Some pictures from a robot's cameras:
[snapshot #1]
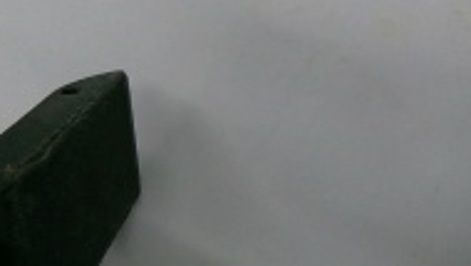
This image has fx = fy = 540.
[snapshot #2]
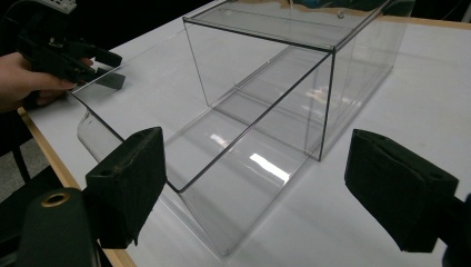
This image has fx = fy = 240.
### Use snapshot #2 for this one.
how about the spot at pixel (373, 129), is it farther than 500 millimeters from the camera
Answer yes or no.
No

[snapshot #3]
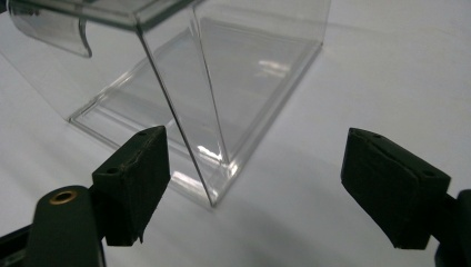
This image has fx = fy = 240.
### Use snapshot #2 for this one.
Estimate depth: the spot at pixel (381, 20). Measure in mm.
194 millimeters.

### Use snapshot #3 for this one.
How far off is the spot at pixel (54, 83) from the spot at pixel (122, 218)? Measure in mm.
162 millimeters or so.

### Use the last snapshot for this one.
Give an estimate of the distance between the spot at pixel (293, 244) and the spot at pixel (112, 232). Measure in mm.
It's about 94 millimeters.

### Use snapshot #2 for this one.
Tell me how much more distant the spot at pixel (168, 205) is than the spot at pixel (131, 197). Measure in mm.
The spot at pixel (168, 205) is 146 millimeters farther back.

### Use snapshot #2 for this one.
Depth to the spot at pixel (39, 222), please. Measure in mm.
53 millimeters from the camera.

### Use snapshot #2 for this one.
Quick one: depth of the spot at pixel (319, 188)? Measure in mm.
Roughly 206 millimeters.

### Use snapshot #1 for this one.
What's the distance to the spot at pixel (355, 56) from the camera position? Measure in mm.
Somewhere near 113 millimeters.

